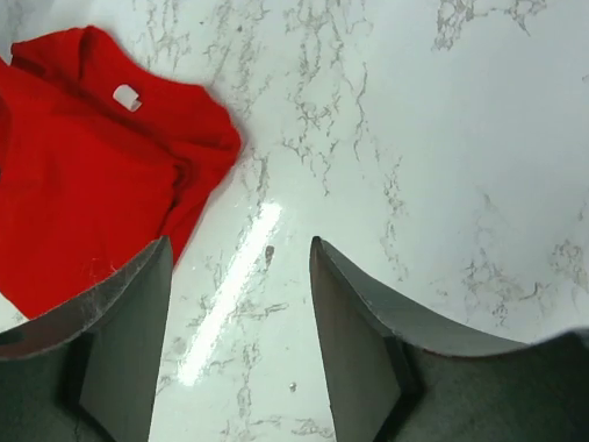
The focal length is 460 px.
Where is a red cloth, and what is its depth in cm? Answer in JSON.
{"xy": [101, 177], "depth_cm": 38.2}
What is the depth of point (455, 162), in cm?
29.3
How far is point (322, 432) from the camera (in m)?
0.31
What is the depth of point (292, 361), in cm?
32.4
